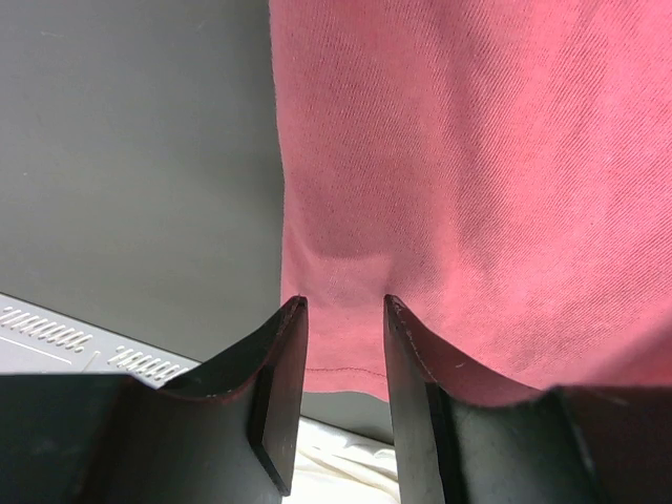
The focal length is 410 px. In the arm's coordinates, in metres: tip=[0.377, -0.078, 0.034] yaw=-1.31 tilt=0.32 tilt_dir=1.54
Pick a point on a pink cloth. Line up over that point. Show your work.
Pink cloth: pixel (477, 149)
Spot straight below the gripper: (346, 298)
Offset right in the picture ≈ 0.034 m
Offset up in the picture ≈ 0.064 m
Picture right, in the arm's axes = (cos(yaw), sin(yaw)) = (cos(-1.31), sin(-1.31)) = (0.258, -0.966)
Picture up, in the arm's axes = (-sin(yaw), cos(yaw)) = (0.966, 0.258)
Move = offset right × picture right + offset up × picture up = 0.034 × (0.258, -0.966) + 0.064 × (0.966, 0.258) = (0.071, -0.016) m
Goal = tip + move = (0.377, -0.078) + (0.071, -0.016) = (0.448, -0.094) m
Length of the move = √(0.071² + (-0.016)²) = 0.073 m
Lined up already (within 0.02 m)? 0.073 ≥ 0.02, so no
